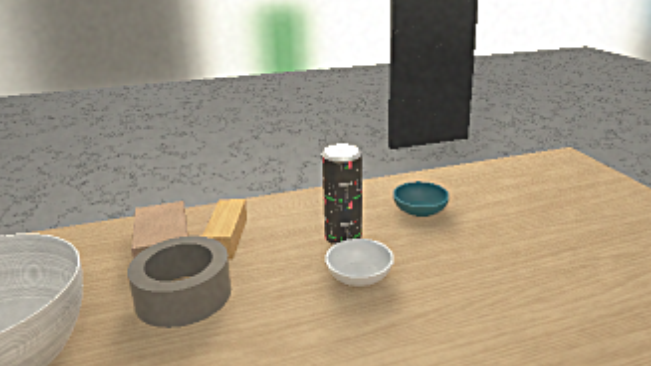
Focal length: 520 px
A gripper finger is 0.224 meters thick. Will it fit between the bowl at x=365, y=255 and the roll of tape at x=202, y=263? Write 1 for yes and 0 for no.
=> 0
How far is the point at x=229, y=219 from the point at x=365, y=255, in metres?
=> 0.195 meters.
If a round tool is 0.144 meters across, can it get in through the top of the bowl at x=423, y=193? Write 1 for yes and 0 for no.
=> 0
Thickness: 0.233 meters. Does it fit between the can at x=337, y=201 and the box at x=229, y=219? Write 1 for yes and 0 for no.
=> 0
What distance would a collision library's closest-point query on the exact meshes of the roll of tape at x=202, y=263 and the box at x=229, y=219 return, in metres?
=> 0.017 meters.
